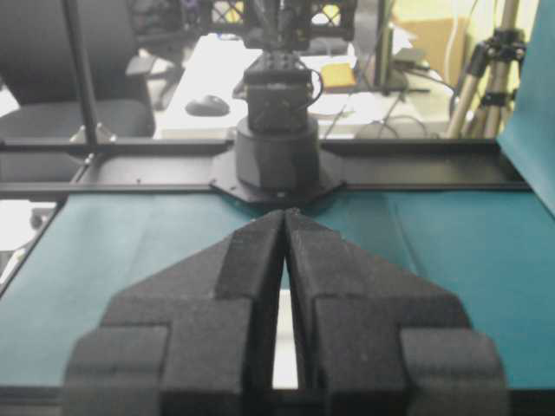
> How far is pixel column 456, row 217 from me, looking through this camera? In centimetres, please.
Somewhere near 67.3 cm.
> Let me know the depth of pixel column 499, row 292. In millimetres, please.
549 mm from the camera.
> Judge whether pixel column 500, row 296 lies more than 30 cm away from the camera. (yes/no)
Yes
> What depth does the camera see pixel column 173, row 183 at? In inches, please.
28.9 in, roughly.
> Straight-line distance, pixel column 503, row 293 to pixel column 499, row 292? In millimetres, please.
That's roughly 4 mm.
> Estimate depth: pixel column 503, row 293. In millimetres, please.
548 mm.
